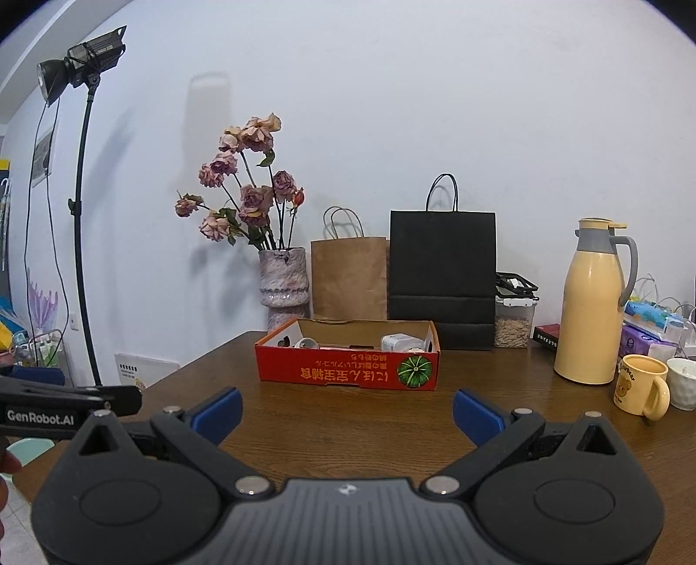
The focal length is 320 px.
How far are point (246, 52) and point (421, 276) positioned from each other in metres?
0.964

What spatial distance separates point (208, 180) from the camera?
2.378 feet

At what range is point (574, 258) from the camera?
510 mm

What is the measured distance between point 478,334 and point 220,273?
2.559 ft

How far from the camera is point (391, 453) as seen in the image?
36.5 centimetres

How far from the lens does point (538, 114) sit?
2.197 feet

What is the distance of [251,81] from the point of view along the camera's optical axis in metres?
0.816

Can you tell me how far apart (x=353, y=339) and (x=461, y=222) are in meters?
0.375

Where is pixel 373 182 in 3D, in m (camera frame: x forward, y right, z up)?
(0.816, 0.066, 0.354)

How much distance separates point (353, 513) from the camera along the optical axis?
0.159 feet

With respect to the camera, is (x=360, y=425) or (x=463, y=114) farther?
(x=463, y=114)

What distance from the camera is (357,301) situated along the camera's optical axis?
0.813 m

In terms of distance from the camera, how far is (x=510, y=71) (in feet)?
2.145

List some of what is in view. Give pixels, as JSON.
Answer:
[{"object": "white cup", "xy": [683, 383]}, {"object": "yellow mug", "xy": [642, 384]}, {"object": "light stand", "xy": [78, 210]}]

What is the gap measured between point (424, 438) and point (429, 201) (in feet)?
2.040

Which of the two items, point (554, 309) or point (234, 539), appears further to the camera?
point (554, 309)

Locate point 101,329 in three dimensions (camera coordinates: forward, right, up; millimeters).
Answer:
(1176, -1146, -70)

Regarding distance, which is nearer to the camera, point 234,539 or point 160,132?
point 234,539
